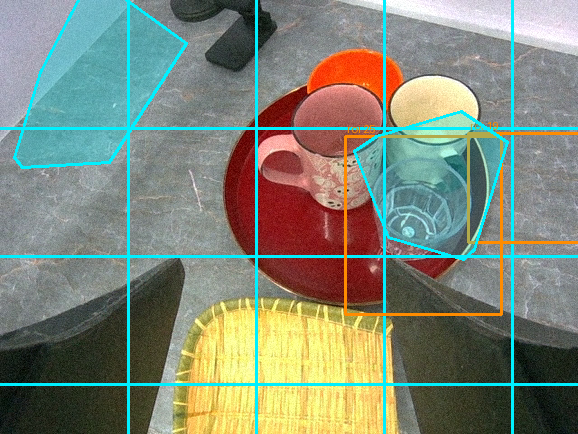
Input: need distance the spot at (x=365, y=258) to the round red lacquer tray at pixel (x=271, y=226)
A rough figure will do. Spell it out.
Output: one hundred sixteen millimetres
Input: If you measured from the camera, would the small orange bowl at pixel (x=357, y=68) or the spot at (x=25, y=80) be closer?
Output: the small orange bowl at pixel (x=357, y=68)
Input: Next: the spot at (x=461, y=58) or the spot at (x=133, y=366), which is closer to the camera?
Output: the spot at (x=133, y=366)
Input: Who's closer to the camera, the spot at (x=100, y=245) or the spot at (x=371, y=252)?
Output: the spot at (x=371, y=252)
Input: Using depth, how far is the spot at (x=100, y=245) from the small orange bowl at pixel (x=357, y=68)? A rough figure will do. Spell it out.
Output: four hundred three millimetres
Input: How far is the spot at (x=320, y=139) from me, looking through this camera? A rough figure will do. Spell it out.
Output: three hundred seventy-nine millimetres
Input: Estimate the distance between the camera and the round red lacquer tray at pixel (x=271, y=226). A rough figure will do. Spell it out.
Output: four hundred twenty-five millimetres
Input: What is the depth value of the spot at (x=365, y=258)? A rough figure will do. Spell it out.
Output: three hundred ninety millimetres
